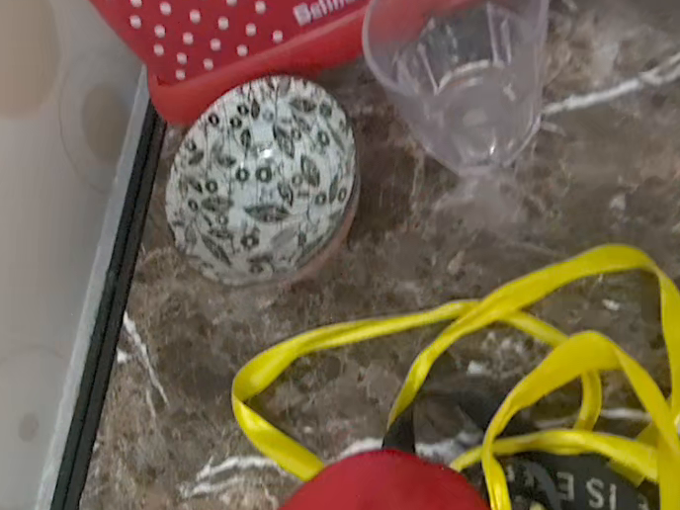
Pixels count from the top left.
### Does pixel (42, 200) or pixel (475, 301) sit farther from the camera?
pixel (42, 200)

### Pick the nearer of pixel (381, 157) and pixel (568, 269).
pixel (568, 269)

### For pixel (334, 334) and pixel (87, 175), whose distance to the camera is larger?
pixel (87, 175)

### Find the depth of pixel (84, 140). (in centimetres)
about 48.8cm

